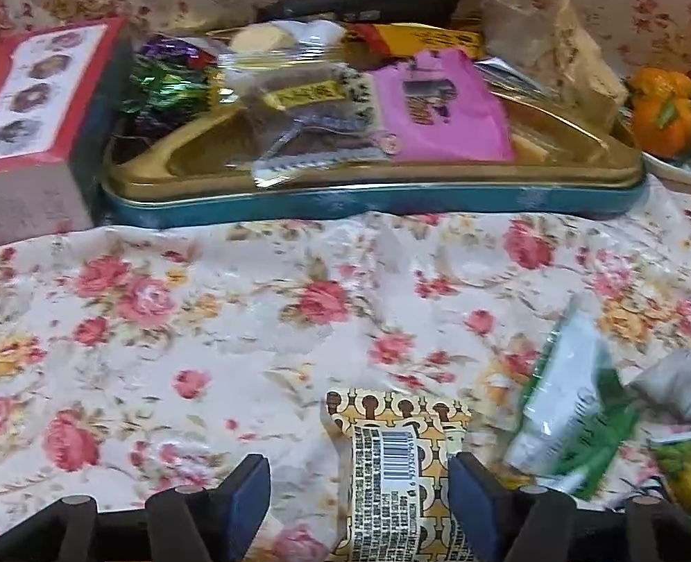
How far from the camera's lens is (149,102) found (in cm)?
24.4

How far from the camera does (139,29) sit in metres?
0.327

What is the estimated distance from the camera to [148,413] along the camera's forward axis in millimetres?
183

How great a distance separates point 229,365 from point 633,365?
0.574ft

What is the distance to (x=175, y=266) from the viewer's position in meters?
0.232

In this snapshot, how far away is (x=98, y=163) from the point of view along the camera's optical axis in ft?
0.762

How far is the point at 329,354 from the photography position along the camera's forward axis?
0.670 ft

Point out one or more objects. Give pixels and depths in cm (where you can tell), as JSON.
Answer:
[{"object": "pink packet", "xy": [445, 109], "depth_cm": 25.2}, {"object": "red box", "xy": [12, 137], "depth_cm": 20.5}, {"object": "yellow-and-brown patterned snack packet", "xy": [400, 483]}, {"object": "gold tin tray", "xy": [372, 202], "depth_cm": 23.9}, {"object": "green-and-white packet", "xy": [567, 414], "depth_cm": 15.4}]

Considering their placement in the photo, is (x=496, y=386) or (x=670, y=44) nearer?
(x=496, y=386)

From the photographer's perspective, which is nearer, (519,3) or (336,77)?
(336,77)

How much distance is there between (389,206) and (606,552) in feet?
0.608

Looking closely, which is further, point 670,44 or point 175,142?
point 670,44

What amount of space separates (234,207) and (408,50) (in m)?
0.143

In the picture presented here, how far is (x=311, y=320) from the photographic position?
215 mm

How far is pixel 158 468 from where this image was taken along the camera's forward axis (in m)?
0.169

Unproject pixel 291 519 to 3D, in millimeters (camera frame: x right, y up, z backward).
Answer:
(-19, -80, -161)

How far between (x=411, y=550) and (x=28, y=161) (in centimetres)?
22.0

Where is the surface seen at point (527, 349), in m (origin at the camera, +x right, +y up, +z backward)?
(0.077, -0.028, -0.208)
